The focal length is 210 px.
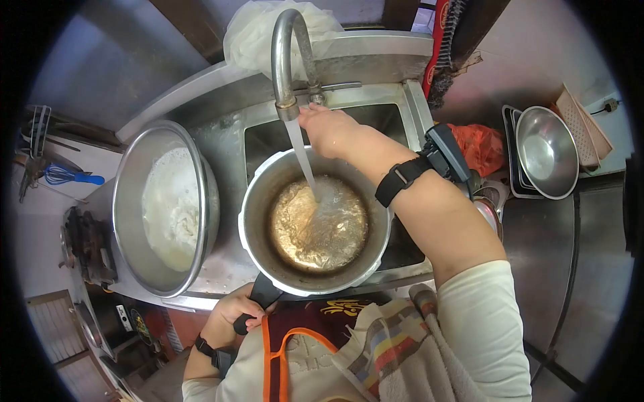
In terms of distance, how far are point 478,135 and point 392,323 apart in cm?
64.6

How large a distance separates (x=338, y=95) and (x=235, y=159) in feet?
0.88

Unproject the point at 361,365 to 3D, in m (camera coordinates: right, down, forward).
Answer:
(0.039, 0.166, 0.167)

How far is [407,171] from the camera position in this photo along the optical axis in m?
0.20

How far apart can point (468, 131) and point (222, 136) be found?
72.3 cm

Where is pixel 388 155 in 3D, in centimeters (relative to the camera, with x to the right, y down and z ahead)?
(6.9, -5.6, 21.4)

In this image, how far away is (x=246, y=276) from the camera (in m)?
0.41

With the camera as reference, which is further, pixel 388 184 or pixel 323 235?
pixel 323 235

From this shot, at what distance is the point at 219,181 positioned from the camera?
0.43m

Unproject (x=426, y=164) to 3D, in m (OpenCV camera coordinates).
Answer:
(0.108, -0.045, 0.197)

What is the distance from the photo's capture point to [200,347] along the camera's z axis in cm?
25.7

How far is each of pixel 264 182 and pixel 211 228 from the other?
145 millimetres

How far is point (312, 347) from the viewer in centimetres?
21.5

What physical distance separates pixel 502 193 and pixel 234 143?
2.498ft

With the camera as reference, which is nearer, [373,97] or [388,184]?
[388,184]

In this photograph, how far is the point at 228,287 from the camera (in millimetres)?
417

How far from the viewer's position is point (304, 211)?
1.516ft

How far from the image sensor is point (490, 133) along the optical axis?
18.18 inches

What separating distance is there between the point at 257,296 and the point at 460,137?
69.1cm

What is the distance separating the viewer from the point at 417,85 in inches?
14.89
